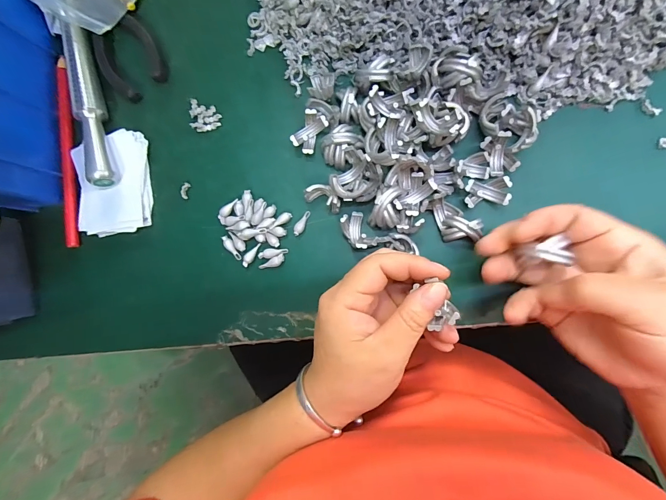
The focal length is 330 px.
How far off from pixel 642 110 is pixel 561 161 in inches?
2.52

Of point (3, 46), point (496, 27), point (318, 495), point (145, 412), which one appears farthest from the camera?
point (145, 412)

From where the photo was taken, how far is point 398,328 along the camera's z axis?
189 millimetres

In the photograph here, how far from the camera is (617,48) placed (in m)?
0.221

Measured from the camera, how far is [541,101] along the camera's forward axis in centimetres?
23.8

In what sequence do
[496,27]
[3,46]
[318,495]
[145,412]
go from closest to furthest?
1. [318,495]
2. [496,27]
3. [3,46]
4. [145,412]

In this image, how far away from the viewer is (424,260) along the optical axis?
0.196 metres

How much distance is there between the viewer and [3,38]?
0.248 m

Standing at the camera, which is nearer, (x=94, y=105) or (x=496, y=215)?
(x=496, y=215)

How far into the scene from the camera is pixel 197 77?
27.9 centimetres

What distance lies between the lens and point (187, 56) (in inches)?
11.01

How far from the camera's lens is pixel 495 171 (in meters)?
0.241

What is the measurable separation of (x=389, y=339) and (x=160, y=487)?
202 millimetres

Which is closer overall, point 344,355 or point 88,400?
point 344,355

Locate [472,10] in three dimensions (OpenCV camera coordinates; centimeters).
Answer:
(9.8, -16.8, 22.8)

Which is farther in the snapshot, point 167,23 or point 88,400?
point 88,400

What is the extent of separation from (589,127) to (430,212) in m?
0.130

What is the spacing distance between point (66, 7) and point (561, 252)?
16.13 inches

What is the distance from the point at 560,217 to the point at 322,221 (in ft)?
0.522

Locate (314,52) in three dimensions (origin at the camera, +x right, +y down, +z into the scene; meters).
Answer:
(-0.015, -0.159, 0.262)

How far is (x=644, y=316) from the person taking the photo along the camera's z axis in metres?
0.156

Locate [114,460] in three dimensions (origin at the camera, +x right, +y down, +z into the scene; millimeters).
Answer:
(-777, 747, 1163)
